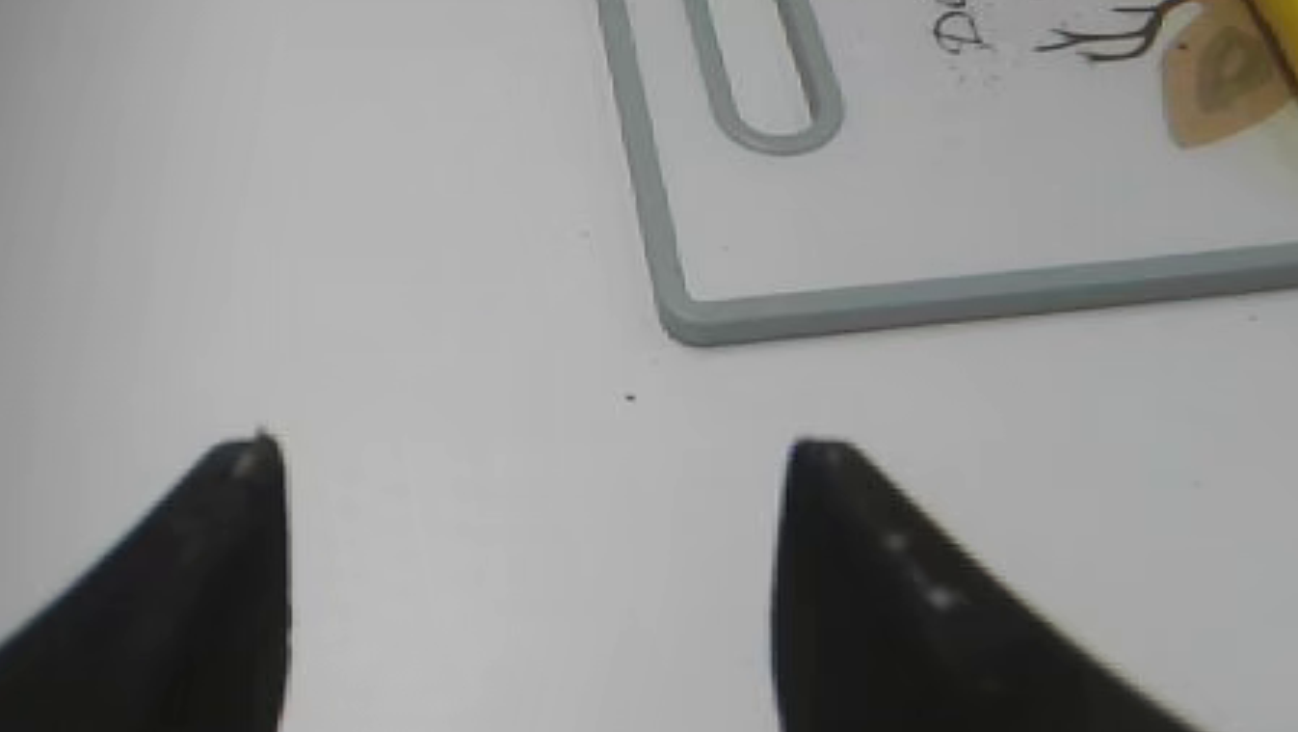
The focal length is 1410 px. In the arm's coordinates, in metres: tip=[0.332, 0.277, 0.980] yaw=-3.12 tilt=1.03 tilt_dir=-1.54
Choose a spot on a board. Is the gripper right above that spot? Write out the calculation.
Board: pixel (958, 296)
Going straight down, the gripper lands: below the picture
Gap right in the picture ≈ 0.117 m
Gap up in the picture ≈ 0.164 m
Picture right, in the arm's axes = (cos(yaw), sin(yaw)) = (cos(-3.12), sin(-3.12)) = (-1.000, -0.022)
Picture up, in the arm's axes = (-sin(yaw), cos(yaw)) = (0.022, -1.000)
Move = gap right × picture right + gap up × picture up = 0.117 × (-1.000, -0.022) + 0.164 × (0.022, -1.000) = (-0.113, -0.167) m
Goal = tip + move = (0.332, 0.277) + (-0.113, -0.167) = (0.219, 0.110) m
Length of the move = √((-0.113)² + (-0.167)²) = 0.202 m
Lined up (within 0.02 m)? 0.202 ≥ 0.02, so no
